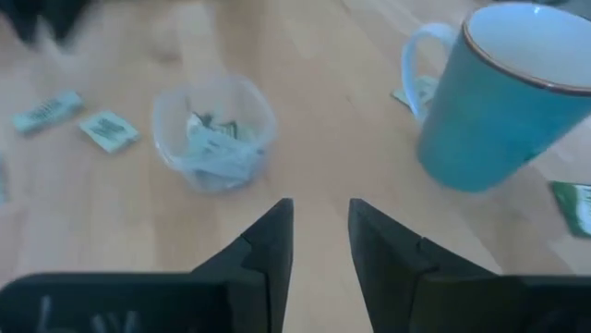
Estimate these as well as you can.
Measured from the gripper fingertips, where does the teal mug sit? Use meters and the camera axes x right, y down, z forward, and give x, y, z. -> 0.115, -0.057, 0.062
Estimate the camera-relative 3D coordinates of the green sachet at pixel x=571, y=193. Units: meters. Axes: x right, y down, z forward. -> 0.232, 0.023, 0.248
